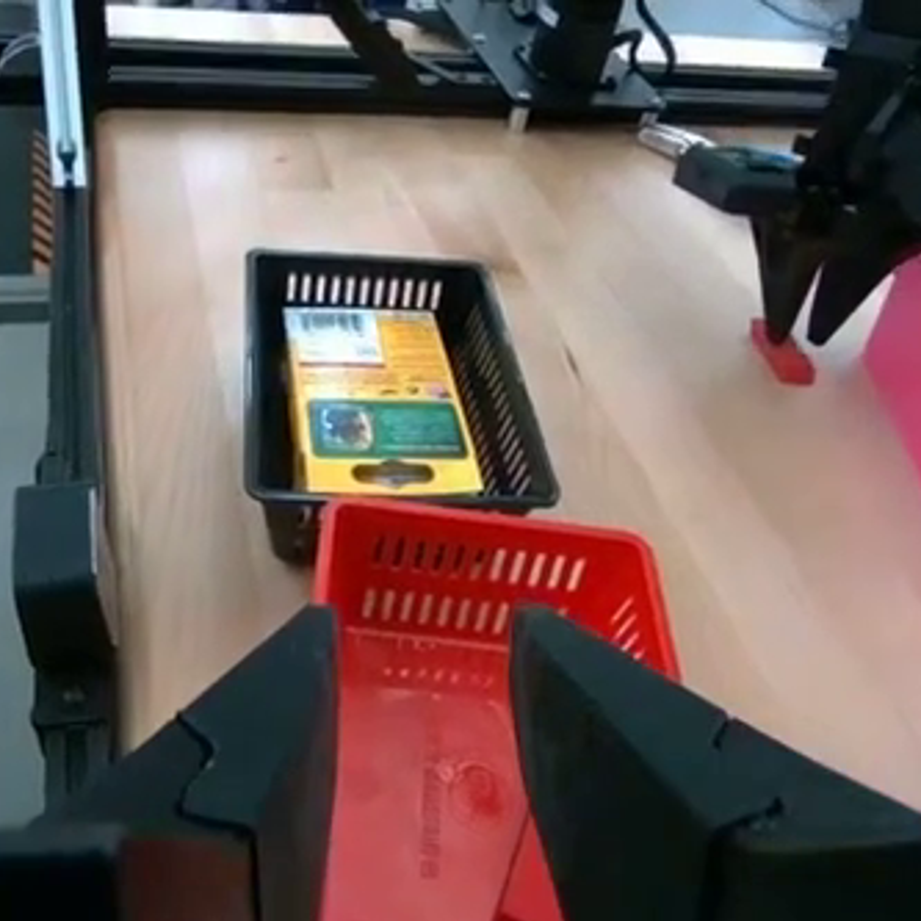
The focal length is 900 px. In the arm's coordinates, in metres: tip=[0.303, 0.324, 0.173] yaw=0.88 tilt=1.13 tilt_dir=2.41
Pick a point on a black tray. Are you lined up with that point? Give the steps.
Black tray: pixel (499, 388)
Spot straight below the gripper: below the image
Gap right in the image ≈ 0.064 m
Gap up in the image ≈ 0.232 m
Image right, in the arm's axes = (cos(yaw), sin(yaw)) = (cos(0.88), sin(0.88)) = (0.637, 0.771)
Image up, in the arm's axes = (-sin(yaw), cos(yaw)) = (-0.771, 0.637)
Move = gap right · image right + gap up · image up = 0.064 · (0.637, 0.771) + 0.232 · (-0.771, 0.637) = (-0.138, 0.197) m
Target = tip + move = (0.303, 0.324) + (-0.138, 0.197) = (0.165, 0.521) m
Distance to move = √((-0.138)² + 0.197²) = 0.241 m
Lined up (within 0.02 m)? 0.241 ≥ 0.02, so no
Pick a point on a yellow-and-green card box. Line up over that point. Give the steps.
Yellow-and-green card box: pixel (377, 394)
Spot straight below the gripper: below the image
Gap right in the image ≈ 0.013 m
Gap up in the image ≈ 0.232 m
Image right, in the arm's axes = (cos(yaw), sin(yaw)) = (cos(0.88), sin(0.88)) = (0.637, 0.771)
Image up, in the arm's axes = (-sin(yaw), cos(yaw)) = (-0.771, 0.637)
Move = gap right · image right + gap up · image up = 0.013 · (0.637, 0.771) + 0.232 · (-0.771, 0.637) = (-0.171, 0.158) m
Target = tip + move = (0.303, 0.324) + (-0.171, 0.158) = (0.132, 0.482) m
Distance to move = √((-0.171)² + 0.158²) = 0.233 m
Lined up before the move (within 0.02 m)? 0.233 ≥ 0.02, so no
